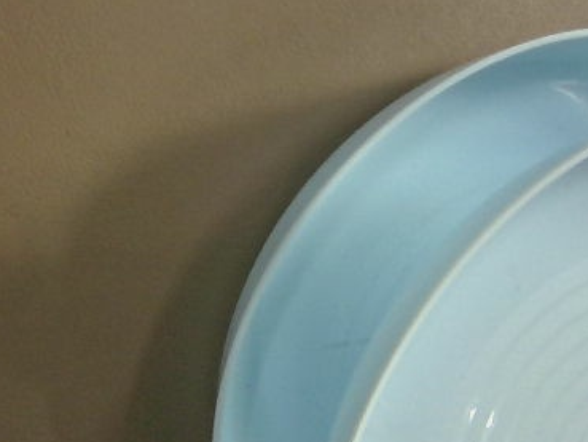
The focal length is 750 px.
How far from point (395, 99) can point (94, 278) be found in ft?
0.270

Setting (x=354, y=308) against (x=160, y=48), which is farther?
(x=354, y=308)

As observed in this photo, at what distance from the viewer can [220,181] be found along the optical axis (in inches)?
6.67

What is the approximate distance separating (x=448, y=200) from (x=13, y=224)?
0.105m

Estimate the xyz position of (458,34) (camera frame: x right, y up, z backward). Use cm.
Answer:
(4.0, 4.5, -18.2)

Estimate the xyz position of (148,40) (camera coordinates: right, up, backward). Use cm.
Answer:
(-3.0, 3.7, -15.2)

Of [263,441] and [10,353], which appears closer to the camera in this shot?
[10,353]

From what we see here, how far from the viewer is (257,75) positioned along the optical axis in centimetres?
16.4

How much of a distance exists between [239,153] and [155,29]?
0.112 ft

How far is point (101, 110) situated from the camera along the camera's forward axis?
15.3 cm

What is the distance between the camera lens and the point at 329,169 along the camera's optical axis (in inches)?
7.01

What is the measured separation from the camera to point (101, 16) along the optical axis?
14.6 centimetres

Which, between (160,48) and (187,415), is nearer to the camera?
(160,48)

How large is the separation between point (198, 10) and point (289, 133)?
0.116ft

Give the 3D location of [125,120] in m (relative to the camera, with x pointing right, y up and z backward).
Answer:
(-0.035, 0.021, -0.155)

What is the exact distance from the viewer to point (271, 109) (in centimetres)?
16.8

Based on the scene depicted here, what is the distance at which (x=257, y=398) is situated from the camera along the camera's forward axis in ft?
0.633

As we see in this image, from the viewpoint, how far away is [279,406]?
19.6 centimetres

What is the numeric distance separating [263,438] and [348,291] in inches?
1.76

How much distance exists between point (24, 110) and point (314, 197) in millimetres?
68

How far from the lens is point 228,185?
0.171 meters
